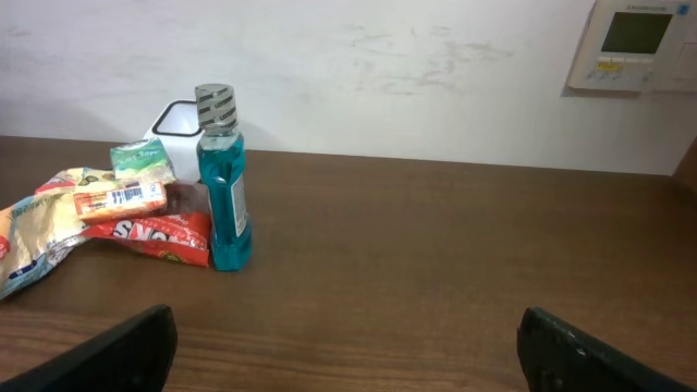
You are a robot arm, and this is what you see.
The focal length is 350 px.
### With 40 cm more along my pointing direction, would I still be short of the Listerine bottle at pixel (221, 145)?
no

### So is the Listerine bottle at pixel (221, 145) left of the fingers, or right of them?
left

